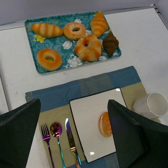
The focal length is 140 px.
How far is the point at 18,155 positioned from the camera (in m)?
0.096

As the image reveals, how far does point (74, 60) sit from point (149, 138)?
523 mm

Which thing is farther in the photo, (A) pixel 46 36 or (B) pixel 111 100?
(A) pixel 46 36

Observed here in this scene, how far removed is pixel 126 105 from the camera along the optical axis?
533 mm

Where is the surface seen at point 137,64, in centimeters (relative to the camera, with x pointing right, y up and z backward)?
(24.2, 8.8, -62.9)

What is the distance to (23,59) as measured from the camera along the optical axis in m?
0.526

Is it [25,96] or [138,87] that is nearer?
[25,96]

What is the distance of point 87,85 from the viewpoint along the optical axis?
540 millimetres

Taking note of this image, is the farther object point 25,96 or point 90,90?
point 90,90

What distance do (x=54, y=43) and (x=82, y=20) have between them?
0.615 ft

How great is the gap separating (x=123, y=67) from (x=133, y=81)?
0.238 ft

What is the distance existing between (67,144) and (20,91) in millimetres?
250

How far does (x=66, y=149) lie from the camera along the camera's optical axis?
44.7 cm

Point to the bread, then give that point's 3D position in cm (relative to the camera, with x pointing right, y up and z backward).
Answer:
[104, 124], at (7.1, -13.6, -46.6)

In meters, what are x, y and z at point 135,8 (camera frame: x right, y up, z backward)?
(0.289, 0.425, -0.777)

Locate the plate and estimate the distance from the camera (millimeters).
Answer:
(87, 115), 489 millimeters

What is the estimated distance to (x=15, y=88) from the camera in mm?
484

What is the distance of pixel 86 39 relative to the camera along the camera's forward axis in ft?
1.835

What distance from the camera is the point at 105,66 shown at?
1.939ft
